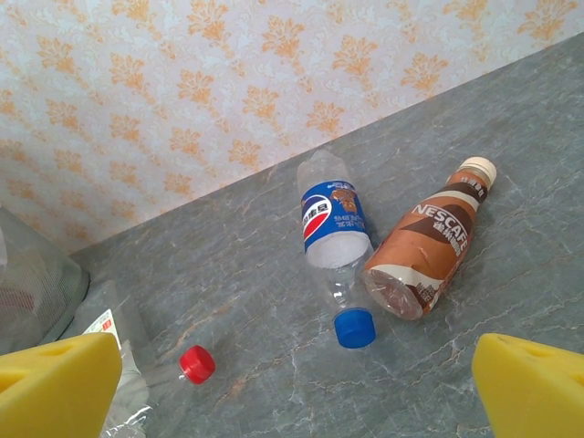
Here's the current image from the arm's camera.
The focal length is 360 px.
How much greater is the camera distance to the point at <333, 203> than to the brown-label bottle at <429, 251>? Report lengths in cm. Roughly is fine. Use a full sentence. Seen from the camera, the point at <333, 203> lies further off than the brown-label bottle at <429, 251> by about 9 centimeters.
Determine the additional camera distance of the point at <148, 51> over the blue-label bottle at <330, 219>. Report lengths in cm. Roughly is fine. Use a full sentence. The depth gap between the blue-label bottle at <330, 219> and the farther point at <148, 51> is 13 centimeters.
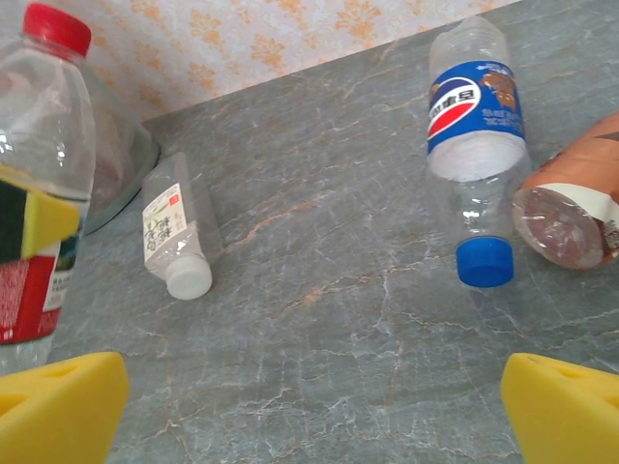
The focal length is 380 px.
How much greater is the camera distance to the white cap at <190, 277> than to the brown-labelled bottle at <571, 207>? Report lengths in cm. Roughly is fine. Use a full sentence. Seen from the camera, the white cap at <190, 277> lies further off than the brown-labelled bottle at <571, 207> by about 16 centimeters.
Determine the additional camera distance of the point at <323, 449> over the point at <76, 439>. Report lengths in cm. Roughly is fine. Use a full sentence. The depth gap between the point at <76, 439> and the farther point at <323, 449> is 15 centimeters.
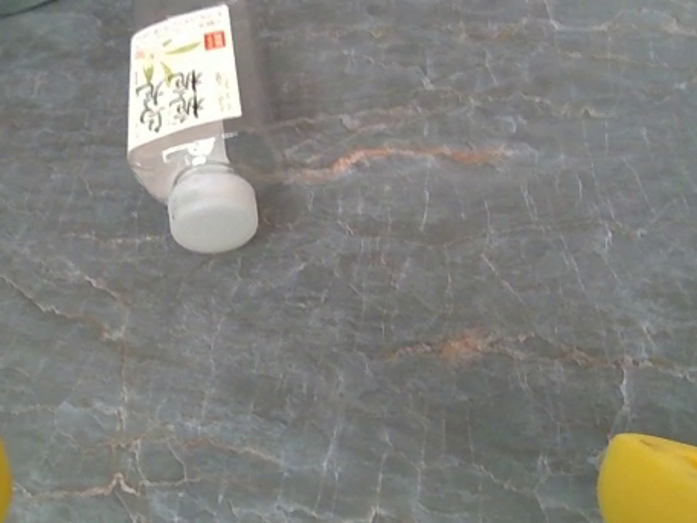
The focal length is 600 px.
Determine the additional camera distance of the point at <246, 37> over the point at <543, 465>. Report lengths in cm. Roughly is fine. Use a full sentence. The depth gap between the point at <543, 465> and the farther point at <246, 37> is 7 centimeters.
